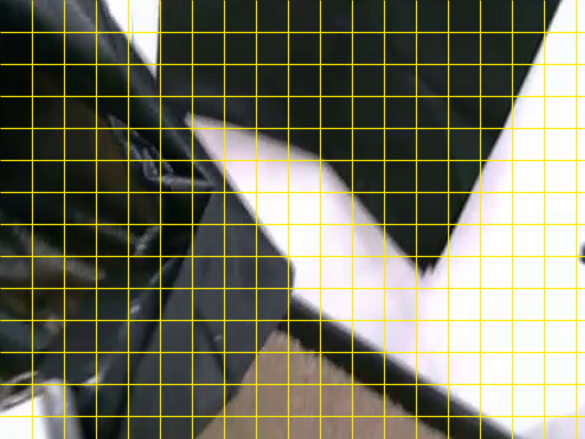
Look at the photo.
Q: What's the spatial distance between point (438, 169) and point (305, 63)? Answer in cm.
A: 13.0
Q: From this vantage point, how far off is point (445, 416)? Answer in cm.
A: 54.6
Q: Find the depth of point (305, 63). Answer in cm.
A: 39.9
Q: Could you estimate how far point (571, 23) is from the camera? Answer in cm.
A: 31.4
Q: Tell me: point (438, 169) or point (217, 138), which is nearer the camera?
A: point (438, 169)
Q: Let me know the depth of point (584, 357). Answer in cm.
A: 43.5
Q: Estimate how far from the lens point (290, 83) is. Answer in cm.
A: 41.4
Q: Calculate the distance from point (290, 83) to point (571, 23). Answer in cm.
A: 22.6
